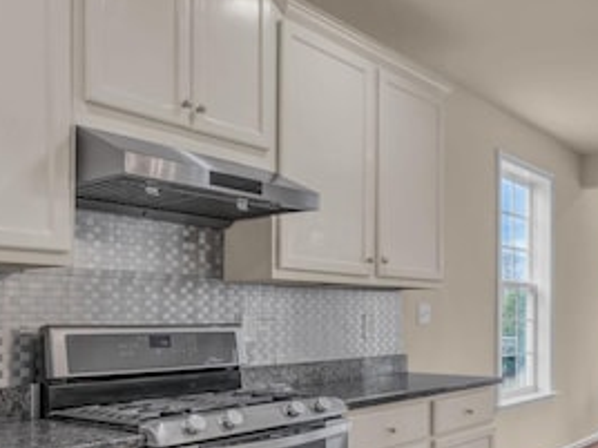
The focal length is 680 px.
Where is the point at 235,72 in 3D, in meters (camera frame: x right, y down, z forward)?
(-0.20, -0.53, 2.62)

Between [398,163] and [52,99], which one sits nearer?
[52,99]

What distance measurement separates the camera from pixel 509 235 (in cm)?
500

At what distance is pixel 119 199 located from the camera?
2491 mm

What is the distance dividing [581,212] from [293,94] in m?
3.93

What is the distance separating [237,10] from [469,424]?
2086mm

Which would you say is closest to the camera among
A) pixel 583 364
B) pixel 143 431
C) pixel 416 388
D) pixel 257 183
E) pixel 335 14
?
pixel 143 431

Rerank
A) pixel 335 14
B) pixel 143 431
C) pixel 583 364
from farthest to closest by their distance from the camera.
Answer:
pixel 583 364 > pixel 335 14 > pixel 143 431

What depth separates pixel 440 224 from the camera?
3.56 metres

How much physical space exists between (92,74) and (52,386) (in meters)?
0.96

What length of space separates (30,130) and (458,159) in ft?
9.35

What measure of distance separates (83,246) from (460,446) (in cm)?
187

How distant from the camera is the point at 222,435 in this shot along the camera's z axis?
6.77 feet

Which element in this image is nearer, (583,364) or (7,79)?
(7,79)

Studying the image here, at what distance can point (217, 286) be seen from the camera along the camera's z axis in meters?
2.93

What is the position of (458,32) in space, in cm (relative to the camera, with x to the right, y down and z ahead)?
(85, -100, 365)

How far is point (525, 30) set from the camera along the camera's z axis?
353cm

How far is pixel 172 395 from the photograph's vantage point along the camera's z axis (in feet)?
8.47

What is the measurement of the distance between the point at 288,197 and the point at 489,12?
1571 millimetres

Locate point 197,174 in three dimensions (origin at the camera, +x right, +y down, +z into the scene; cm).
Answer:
(-30, -14, 230)

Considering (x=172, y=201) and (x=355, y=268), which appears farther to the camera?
(x=355, y=268)

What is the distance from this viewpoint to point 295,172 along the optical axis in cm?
286

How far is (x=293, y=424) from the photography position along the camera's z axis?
7.46 ft
